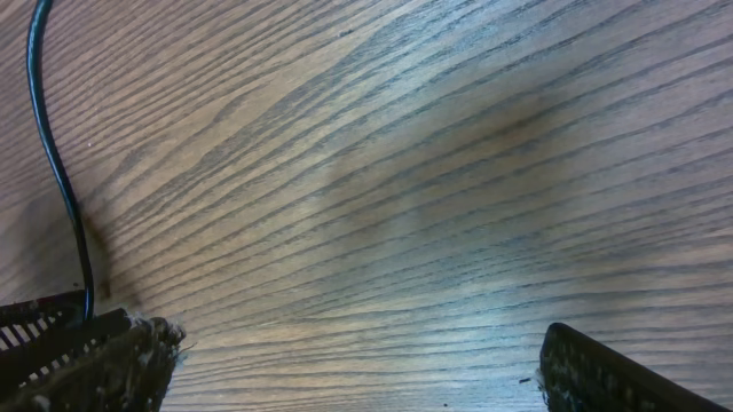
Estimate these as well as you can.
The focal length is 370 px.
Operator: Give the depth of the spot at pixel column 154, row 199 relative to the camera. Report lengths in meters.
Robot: About 0.213 meters.
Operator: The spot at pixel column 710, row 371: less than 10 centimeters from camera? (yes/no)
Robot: No.
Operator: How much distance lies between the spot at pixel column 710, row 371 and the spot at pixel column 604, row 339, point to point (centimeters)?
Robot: About 4.1 centimeters.
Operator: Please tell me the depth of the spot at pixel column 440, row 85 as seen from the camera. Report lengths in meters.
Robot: About 0.153 meters.
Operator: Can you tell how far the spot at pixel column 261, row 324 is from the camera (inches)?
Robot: About 8.5 inches.
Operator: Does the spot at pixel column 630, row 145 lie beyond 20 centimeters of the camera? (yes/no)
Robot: No.
